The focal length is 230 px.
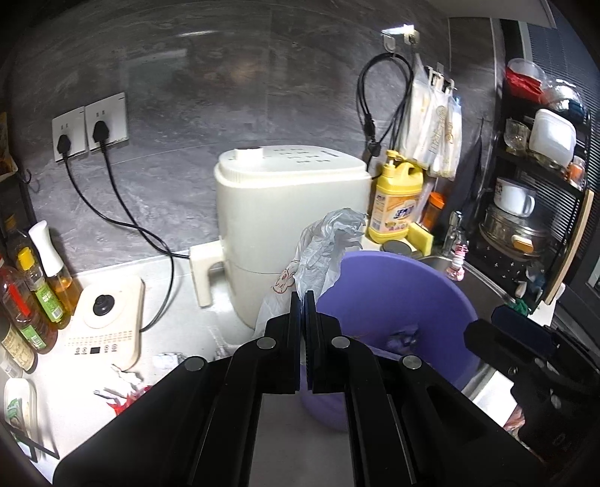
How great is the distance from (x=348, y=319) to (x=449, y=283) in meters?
0.140

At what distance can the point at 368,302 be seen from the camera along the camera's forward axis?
288mm

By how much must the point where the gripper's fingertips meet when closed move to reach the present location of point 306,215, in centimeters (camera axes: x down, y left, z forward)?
(-6.2, -0.9, 11.9)

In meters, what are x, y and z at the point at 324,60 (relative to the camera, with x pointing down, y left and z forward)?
(-0.370, -0.052, 0.365)

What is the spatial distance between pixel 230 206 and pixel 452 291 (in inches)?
10.50

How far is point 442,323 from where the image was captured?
0.714ft

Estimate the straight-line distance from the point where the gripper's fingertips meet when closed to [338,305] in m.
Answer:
0.163

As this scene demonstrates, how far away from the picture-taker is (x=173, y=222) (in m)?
0.413

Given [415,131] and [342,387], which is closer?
[342,387]

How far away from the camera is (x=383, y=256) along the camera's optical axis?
0.266 m

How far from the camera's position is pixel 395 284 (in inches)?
10.64

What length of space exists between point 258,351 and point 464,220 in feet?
2.335

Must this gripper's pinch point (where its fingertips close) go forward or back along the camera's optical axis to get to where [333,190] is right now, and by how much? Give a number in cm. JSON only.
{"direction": "forward", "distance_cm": 12.2}

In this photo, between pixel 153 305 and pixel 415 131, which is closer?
pixel 153 305

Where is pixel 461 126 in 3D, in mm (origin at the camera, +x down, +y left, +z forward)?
(-330, -465, 481)

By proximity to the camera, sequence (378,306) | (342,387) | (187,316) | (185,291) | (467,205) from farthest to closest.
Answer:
(467,205), (185,291), (187,316), (378,306), (342,387)

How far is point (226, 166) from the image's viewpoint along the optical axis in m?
0.249

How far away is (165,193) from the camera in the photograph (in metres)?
0.379

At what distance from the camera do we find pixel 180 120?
1.069ft

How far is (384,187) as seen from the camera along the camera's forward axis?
0.517m

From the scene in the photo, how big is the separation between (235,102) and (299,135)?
14.7 centimetres

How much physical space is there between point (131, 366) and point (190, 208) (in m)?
0.314

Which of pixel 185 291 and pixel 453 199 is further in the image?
pixel 453 199

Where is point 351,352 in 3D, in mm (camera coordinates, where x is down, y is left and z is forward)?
(39, -18, 73)

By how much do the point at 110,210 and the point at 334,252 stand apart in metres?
0.446

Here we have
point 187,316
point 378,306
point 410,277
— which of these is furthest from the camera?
point 187,316

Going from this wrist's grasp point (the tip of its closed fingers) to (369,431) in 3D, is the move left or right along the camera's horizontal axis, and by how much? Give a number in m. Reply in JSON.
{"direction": "right", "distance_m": 0.017}
